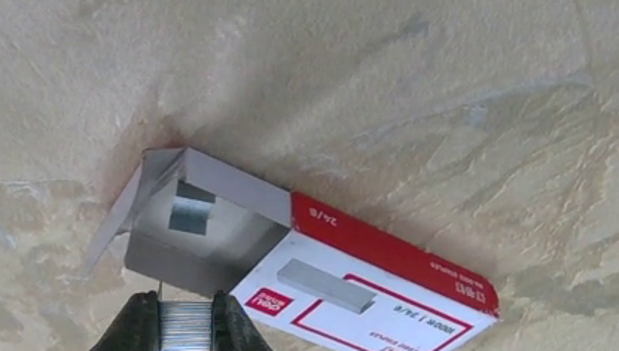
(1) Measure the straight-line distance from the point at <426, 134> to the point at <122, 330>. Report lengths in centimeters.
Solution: approx. 8.4 centimeters
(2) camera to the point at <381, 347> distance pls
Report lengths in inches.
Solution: approx. 7.5 inches
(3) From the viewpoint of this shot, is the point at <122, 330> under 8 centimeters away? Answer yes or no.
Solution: no
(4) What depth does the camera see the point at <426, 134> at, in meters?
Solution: approx. 0.157 meters
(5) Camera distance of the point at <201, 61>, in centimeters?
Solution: approx. 14.0 centimeters
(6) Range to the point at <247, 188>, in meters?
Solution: approx. 0.158 meters
